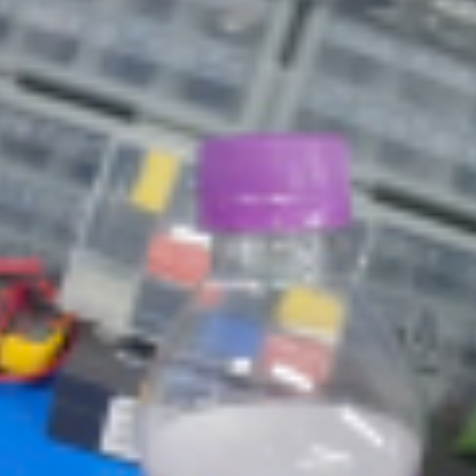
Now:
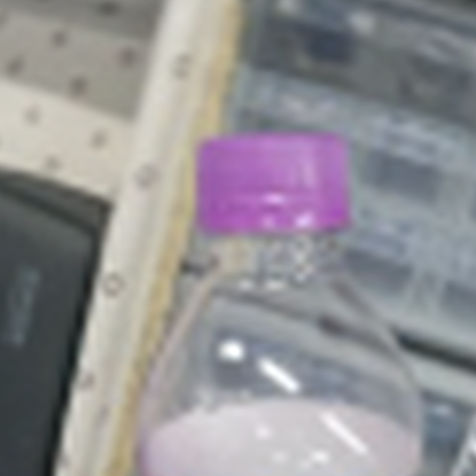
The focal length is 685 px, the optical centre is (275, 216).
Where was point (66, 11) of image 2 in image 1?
out of view
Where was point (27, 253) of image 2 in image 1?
out of view
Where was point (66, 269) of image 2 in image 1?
out of view
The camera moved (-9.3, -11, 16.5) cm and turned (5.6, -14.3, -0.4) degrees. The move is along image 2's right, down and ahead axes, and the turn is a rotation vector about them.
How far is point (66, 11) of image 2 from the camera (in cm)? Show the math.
Same point in image 1: out of view, so can't triangulate
Depth by eye ≈ 37.1 cm
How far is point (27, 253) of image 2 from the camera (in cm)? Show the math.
Same point in image 1: out of view, so can't triangulate
Depth by eye ≈ 30.4 cm
